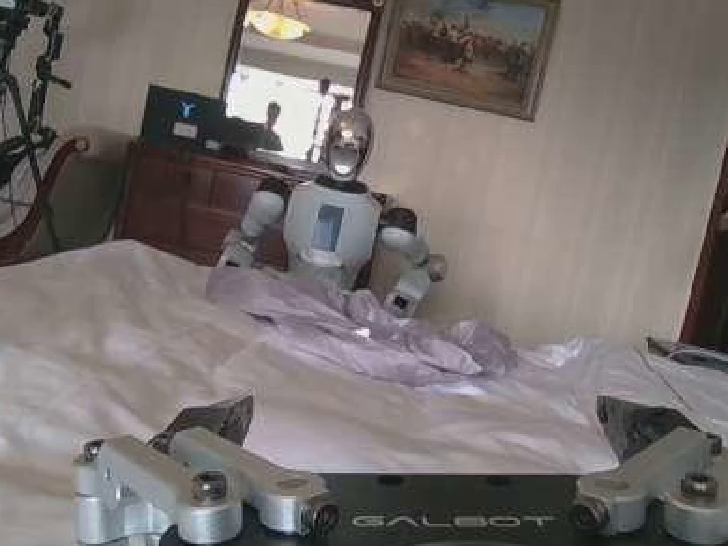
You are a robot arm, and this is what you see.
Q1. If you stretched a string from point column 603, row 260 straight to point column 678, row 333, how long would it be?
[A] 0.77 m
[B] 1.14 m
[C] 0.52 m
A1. [C] 0.52 m

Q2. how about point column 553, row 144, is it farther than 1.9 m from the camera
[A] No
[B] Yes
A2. [B] Yes

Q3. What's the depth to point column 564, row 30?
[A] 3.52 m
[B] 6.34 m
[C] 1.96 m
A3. [A] 3.52 m

